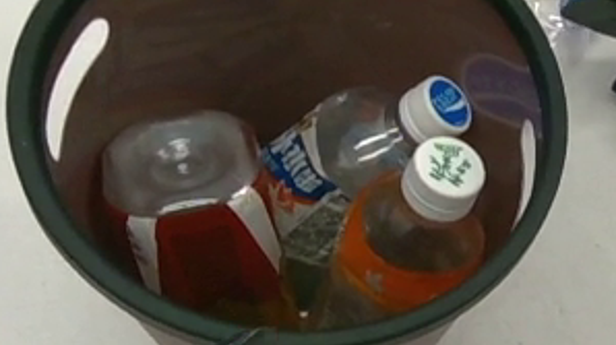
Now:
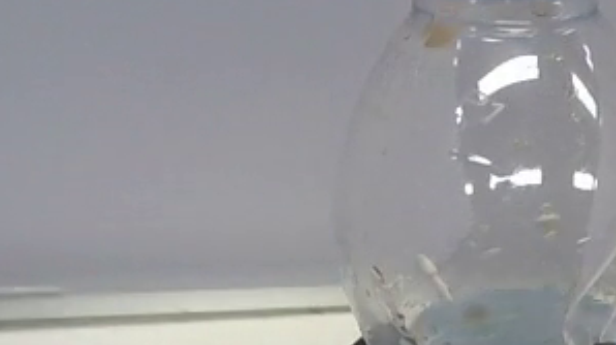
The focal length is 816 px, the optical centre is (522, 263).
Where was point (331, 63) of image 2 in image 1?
out of view
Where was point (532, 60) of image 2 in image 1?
moved
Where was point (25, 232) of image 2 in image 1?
out of view
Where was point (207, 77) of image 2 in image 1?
out of view
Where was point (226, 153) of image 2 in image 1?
out of view
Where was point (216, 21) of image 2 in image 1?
out of view
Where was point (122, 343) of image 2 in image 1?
out of view
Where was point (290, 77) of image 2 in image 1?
out of view
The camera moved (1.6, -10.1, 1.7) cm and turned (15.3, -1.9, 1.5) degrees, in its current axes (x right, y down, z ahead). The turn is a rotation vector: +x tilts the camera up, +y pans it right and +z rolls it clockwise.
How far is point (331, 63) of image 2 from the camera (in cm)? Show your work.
In image 1: out of view, so can't triangulate
Estimated depth ≈ 49.3 cm
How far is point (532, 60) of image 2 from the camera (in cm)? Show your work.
In image 1: it moved, so can't triangulate
Estimated depth ≈ 11.2 cm
